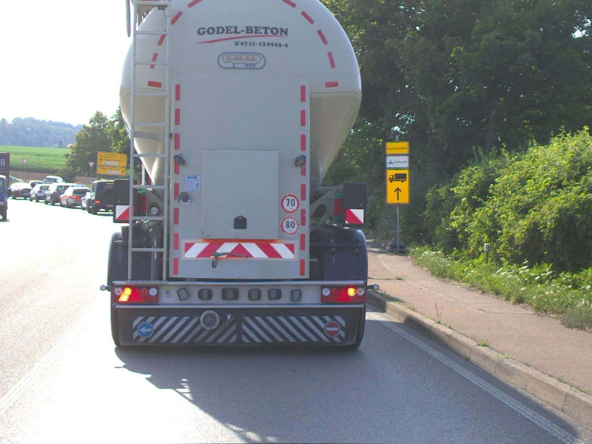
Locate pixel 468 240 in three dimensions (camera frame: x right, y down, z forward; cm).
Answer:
(368, 39, 2706)

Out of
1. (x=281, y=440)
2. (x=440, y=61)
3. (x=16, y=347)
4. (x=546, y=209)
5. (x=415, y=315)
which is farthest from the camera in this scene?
(x=440, y=61)

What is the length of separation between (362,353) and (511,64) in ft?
72.7

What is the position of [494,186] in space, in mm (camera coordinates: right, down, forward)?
(4028, -722, 25744)

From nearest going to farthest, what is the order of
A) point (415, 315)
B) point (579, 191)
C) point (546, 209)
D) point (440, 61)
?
point (415, 315) → point (579, 191) → point (546, 209) → point (440, 61)

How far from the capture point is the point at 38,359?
12.0m

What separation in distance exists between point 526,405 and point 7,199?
5141cm

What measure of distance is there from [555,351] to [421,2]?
27.0 metres

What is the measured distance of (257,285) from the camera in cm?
1402

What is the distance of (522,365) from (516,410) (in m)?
1.54

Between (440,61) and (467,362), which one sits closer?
(467,362)

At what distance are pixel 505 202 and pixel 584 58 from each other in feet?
30.3

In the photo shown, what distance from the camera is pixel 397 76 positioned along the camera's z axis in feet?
125

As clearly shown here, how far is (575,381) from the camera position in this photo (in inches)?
391

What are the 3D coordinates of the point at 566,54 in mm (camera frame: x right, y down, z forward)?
(6795, -4174, 32007)

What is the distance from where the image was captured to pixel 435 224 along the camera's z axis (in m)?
33.8

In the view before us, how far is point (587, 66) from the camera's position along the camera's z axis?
1243 inches

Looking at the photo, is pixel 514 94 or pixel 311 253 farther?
pixel 514 94

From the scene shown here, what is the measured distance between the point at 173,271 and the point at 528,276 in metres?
9.82

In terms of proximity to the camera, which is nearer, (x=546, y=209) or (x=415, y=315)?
(x=415, y=315)

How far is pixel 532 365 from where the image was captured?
35.8 ft

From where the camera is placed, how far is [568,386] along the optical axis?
31.7 ft

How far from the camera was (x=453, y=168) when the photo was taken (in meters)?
36.3
